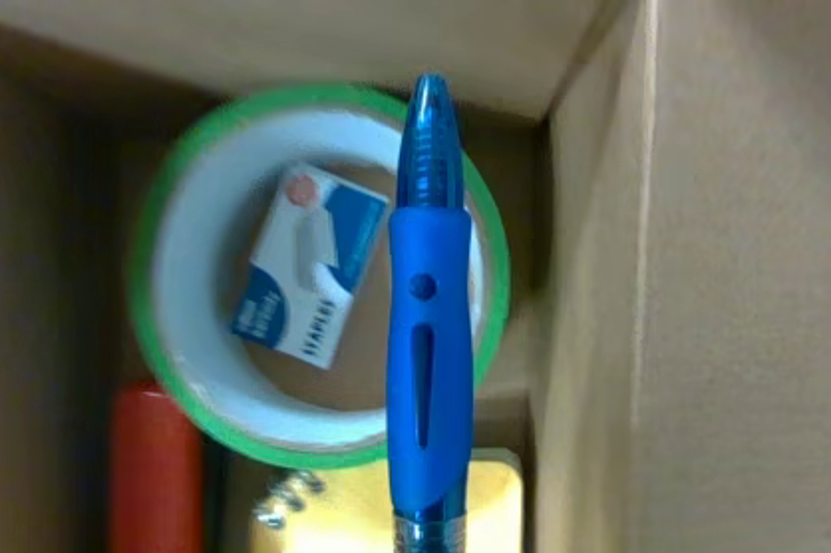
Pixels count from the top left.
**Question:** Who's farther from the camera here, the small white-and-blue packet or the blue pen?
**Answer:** small white-and-blue packet

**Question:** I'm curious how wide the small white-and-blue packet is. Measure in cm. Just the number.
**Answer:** 3.1

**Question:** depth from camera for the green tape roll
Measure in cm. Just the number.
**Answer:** 16.1

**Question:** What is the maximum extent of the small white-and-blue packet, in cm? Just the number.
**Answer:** 5.2

